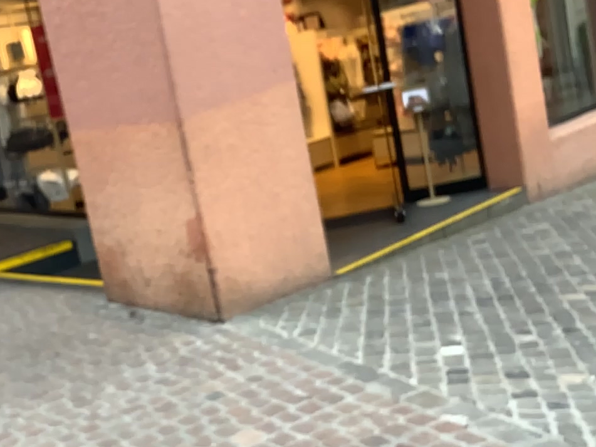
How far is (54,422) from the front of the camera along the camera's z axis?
405 cm

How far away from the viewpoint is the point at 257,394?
4.06 metres

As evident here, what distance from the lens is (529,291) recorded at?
5113 mm

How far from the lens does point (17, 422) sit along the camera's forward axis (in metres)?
4.10

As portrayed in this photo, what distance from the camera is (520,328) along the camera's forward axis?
14.8ft

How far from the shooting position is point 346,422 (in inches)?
144
